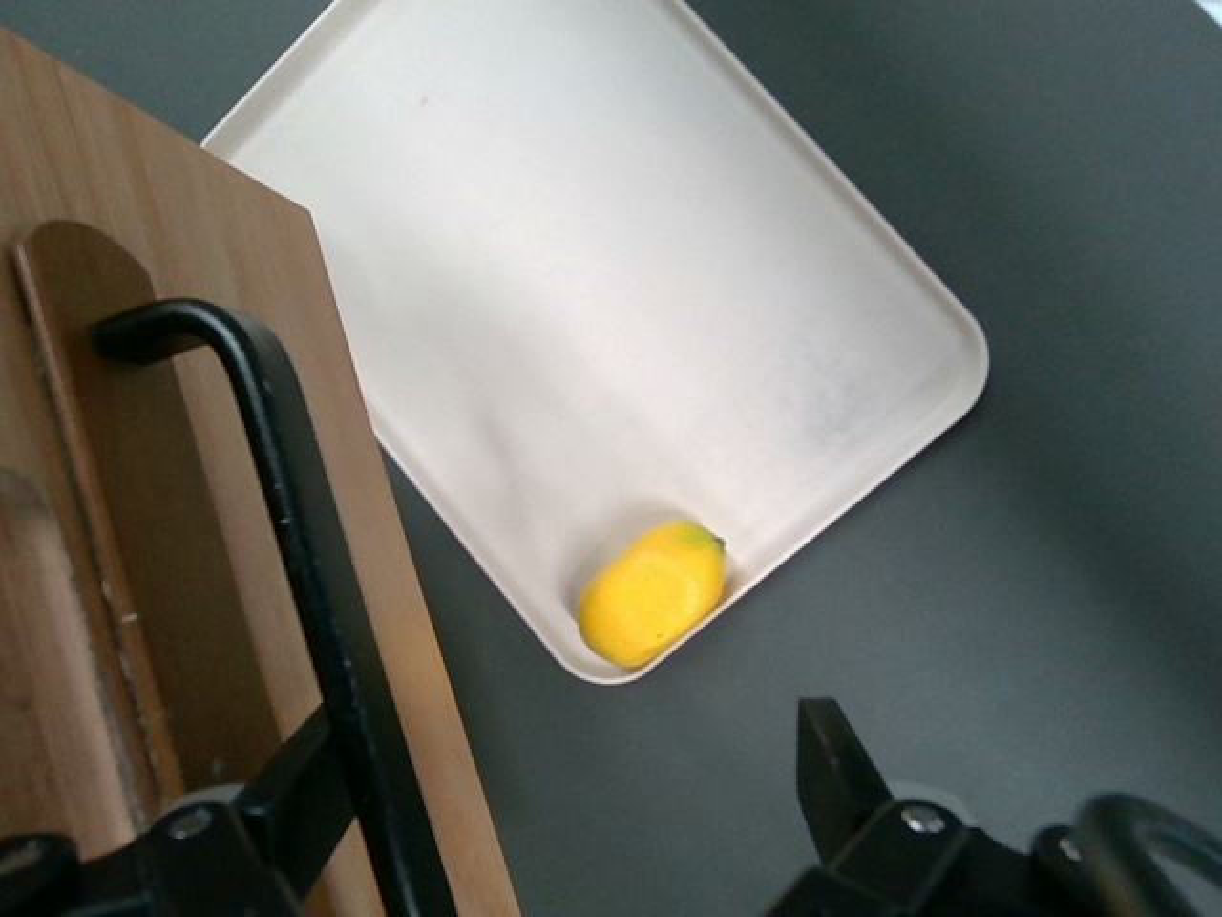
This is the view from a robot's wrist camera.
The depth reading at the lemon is 13.6 inches.
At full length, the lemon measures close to 3.2 inches.
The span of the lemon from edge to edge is 1.9 inches.
